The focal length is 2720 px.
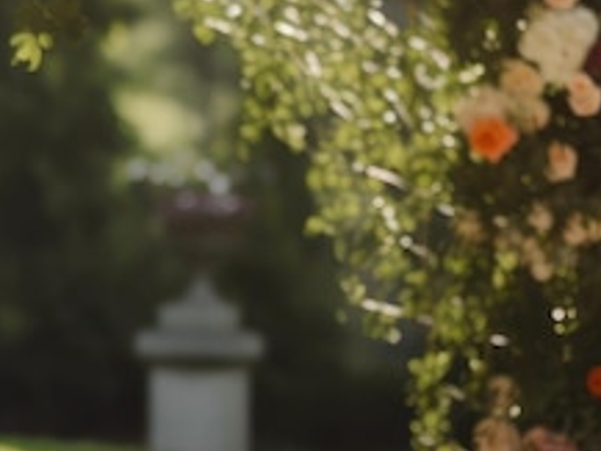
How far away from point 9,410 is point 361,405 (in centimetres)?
298

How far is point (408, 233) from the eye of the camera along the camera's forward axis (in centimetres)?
729

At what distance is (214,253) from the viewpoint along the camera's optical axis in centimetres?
1479

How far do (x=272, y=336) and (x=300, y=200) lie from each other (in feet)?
3.13

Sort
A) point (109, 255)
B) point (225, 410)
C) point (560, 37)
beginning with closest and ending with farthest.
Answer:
point (560, 37) → point (225, 410) → point (109, 255)

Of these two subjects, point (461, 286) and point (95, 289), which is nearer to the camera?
point (461, 286)

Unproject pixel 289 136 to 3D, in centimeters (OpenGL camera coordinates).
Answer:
(-3, 24, -729)

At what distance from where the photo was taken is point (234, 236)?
582 inches

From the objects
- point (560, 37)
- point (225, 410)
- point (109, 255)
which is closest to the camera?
point (560, 37)

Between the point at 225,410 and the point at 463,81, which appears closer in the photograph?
the point at 463,81

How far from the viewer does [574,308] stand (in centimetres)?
683

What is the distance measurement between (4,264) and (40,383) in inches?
35.6

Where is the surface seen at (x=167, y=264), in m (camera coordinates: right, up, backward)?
(-0.96, -0.28, -19.64)

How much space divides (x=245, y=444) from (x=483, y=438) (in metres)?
7.80

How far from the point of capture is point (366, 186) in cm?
735

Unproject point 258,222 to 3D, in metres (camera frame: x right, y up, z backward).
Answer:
(-0.28, 0.02, -18.54)

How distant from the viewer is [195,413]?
14497 millimetres

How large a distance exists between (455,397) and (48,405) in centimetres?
1290

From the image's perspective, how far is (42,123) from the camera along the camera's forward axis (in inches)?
777

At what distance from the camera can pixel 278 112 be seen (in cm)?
738

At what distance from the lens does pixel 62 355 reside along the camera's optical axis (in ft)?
64.9

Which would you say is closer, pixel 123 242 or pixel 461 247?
pixel 461 247

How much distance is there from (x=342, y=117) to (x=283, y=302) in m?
11.3
